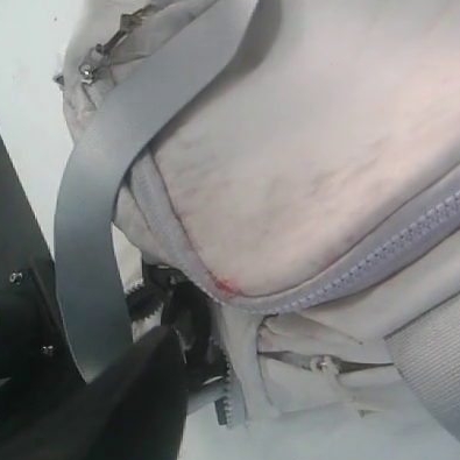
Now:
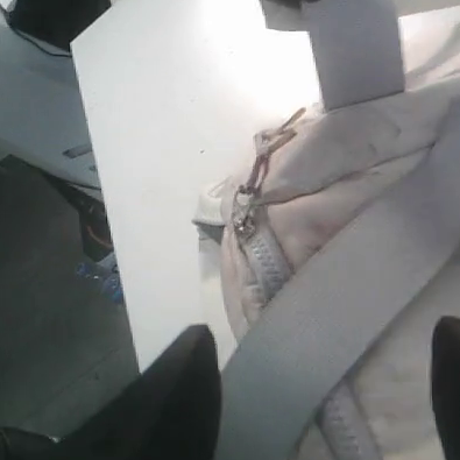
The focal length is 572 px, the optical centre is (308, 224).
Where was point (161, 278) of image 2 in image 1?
[48, 141]
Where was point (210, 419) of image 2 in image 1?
on the gripper
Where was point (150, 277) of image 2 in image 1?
[39, 143]
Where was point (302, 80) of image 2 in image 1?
out of view
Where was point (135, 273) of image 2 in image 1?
[26, 142]
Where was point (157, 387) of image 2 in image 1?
on the gripper
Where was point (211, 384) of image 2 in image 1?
on the gripper
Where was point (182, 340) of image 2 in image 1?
on the gripper
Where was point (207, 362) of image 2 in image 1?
on the gripper
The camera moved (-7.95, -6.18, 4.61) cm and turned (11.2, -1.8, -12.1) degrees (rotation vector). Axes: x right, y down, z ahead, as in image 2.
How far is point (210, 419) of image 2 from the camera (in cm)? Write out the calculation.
In image 1: it moves with the camera, so can't triangulate
Depth ≈ 11.2 cm
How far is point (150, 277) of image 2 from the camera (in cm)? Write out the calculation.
In image 1: (39, 143)
Lens distortion: small
Corrected for the turn = (39, 143) rotated by (-11.2, 1.8, 12.1) degrees = (76, 204)
Parallax in x = 76 − 150 = -74 px
Pixels from centre = 76 − 308 = -232 px
Depth = (focal length × move right − pixels from centre × move ahead) ÷ parallax = (572 × (-7.95) − (-232) × 4.61) ÷ (-74) = (-4547.4 − (-1069.52)) ÷ (-74) = -3477.88 ÷ (-74) = 47.0 cm
